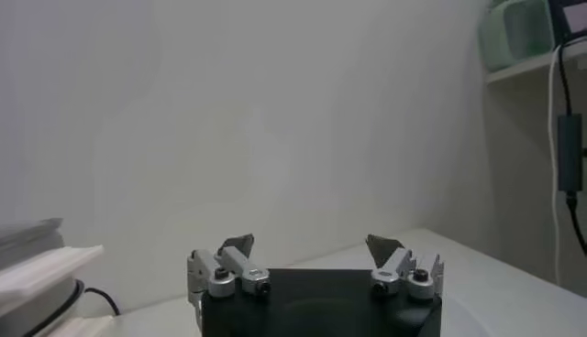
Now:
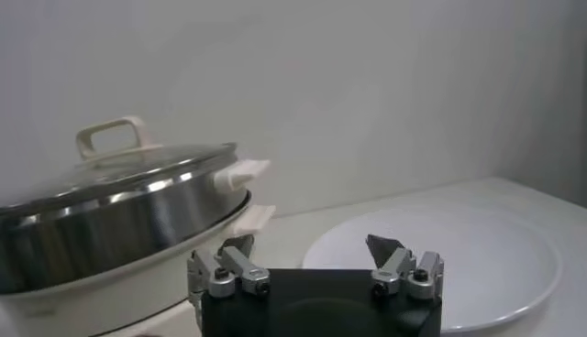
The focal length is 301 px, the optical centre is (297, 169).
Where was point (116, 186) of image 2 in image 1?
out of view
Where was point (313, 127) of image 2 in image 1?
[216, 183]
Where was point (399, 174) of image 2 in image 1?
[320, 232]
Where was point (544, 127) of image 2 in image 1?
[459, 175]
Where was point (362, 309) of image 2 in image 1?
on the gripper
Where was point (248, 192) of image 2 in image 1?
[73, 295]
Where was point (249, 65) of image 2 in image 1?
[135, 111]
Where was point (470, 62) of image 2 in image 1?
[383, 110]
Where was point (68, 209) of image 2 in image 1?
out of view
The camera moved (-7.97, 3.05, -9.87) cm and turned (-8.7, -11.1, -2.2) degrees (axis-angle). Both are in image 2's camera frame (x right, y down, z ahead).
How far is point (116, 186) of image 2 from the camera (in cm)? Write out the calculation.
Match in image 1: out of view, so can't triangulate
Estimated depth ~ 25.1 cm
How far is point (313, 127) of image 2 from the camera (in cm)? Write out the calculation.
Match in image 1: (216, 183)
Lens distortion: small
Corrected for the turn = (216, 183) rotated by (8.7, 11.1, 2.2) degrees = (276, 135)
Parallax in x = 276 - 313 = -37 px
Pixels from centre = 276 - 297 = -21 px
Depth = (focal length * move right - pixels from centre * move ahead) / parallax = (301 * (-7.97) - (-21) * (-9.87)) / (-37) = (-2398.97 - 207.27) / (-37) = -2606.24 / (-37) = 70.4 cm
